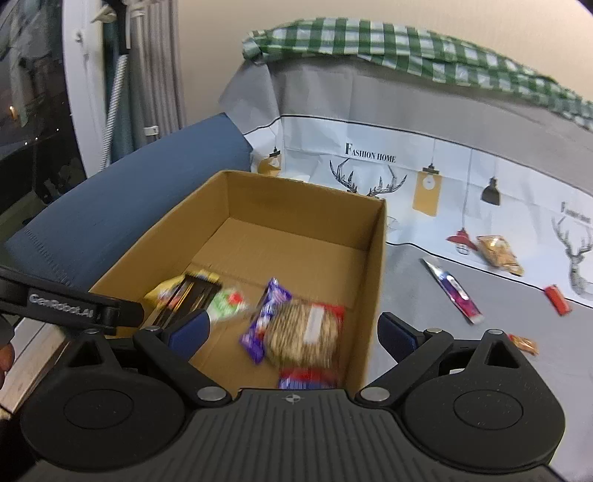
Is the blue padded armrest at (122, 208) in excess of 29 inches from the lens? no
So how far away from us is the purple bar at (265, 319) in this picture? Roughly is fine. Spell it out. thirteen inches
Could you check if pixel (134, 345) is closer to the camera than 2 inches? no
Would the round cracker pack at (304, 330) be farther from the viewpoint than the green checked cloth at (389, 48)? no
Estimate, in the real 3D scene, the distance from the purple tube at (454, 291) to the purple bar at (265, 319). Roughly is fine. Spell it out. thirteen inches
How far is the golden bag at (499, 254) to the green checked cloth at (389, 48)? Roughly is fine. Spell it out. twenty inches
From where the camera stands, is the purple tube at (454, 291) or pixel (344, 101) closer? the purple tube at (454, 291)
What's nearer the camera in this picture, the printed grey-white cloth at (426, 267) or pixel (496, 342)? pixel (496, 342)
